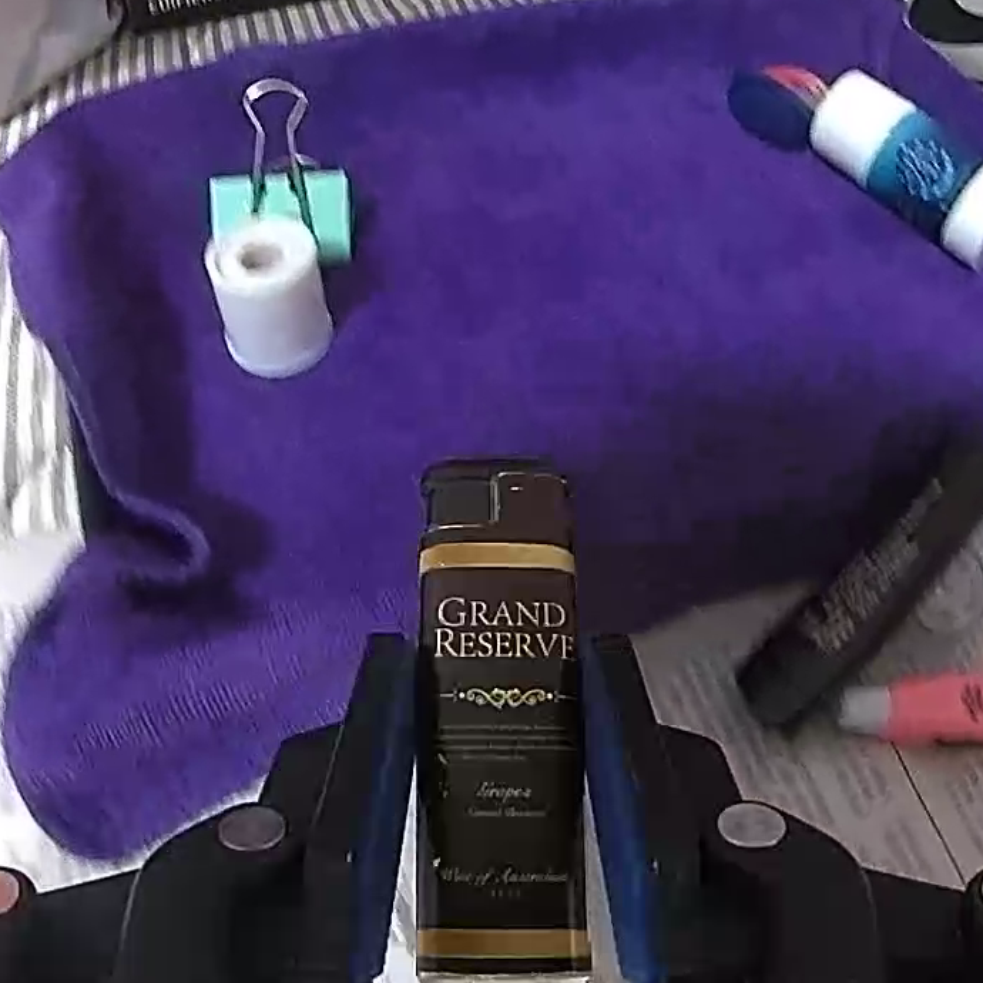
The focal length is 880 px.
Operator: For a narrow frame that holds only half the photo, left or right, which half should go in so the white roll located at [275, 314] is excluded?
1) left
2) right
Robot: 2)
Operator: Hit the white roll sideways toward the farthest side edge of the frame. Which way is that, left or right?
1) right
2) left
Robot: 1)
